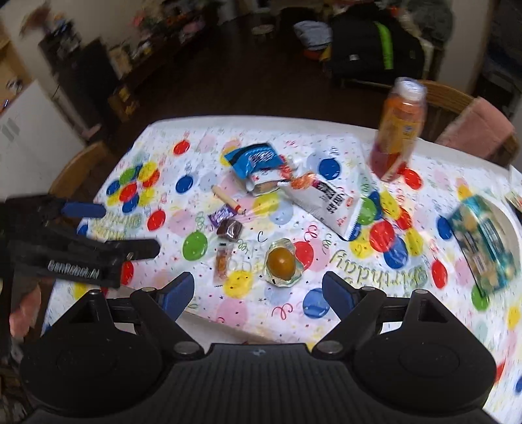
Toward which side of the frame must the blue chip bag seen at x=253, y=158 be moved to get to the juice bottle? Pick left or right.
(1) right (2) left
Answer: (1) right
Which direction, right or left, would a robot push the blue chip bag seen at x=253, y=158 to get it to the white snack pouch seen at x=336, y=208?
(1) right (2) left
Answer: (1) right
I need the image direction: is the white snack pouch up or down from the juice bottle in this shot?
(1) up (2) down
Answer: (2) down
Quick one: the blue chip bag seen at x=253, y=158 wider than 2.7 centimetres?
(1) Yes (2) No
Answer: (1) Yes
